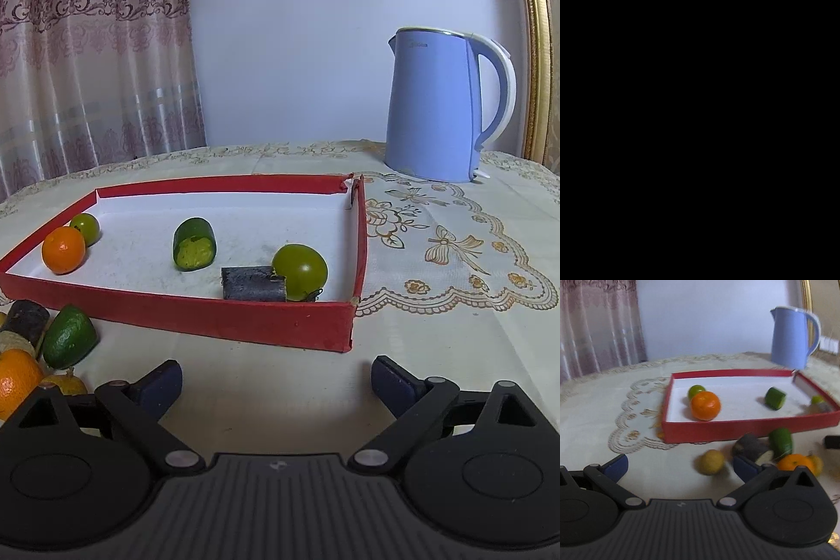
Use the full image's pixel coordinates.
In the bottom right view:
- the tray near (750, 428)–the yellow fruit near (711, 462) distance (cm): 7.3
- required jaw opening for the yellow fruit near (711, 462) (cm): 2.4
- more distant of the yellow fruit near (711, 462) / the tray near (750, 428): tray
